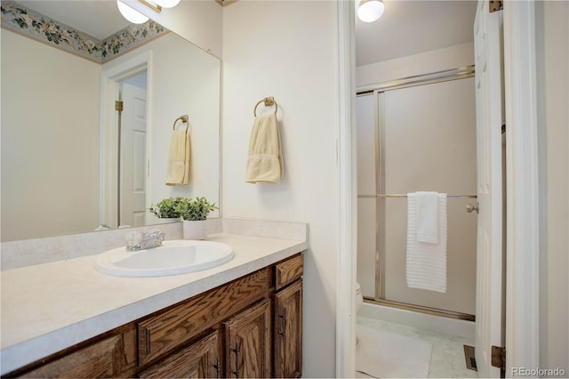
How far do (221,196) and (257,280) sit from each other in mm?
753

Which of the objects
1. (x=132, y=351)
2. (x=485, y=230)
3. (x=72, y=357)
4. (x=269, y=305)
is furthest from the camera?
(x=485, y=230)

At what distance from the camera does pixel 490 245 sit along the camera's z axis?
121cm

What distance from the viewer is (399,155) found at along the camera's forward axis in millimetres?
2320

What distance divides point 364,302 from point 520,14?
2.16m

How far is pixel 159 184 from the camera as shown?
4.41 ft

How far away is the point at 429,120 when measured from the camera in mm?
2221

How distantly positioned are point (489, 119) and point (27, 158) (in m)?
1.91

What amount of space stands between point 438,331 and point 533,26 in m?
2.04

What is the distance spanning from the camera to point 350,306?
1.29 m

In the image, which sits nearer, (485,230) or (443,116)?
(485,230)

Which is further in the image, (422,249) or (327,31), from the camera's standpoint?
(422,249)

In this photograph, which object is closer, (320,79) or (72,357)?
(72,357)

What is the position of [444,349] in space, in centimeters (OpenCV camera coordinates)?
(111, 111, 183)

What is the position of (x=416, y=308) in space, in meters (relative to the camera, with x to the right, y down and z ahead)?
(1.09, 0.98, 2.17)

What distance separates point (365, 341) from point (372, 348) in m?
0.09

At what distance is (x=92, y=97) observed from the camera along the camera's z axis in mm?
1072

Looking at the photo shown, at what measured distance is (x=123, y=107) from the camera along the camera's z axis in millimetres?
1192

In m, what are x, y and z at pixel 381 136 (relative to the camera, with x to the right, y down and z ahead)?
(0.88, -0.48, 2.38)

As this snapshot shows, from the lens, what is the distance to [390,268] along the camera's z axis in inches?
91.7

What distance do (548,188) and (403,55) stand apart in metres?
1.80

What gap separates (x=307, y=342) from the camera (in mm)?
1374

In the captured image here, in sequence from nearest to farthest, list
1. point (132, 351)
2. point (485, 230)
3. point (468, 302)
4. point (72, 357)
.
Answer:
point (72, 357)
point (132, 351)
point (485, 230)
point (468, 302)
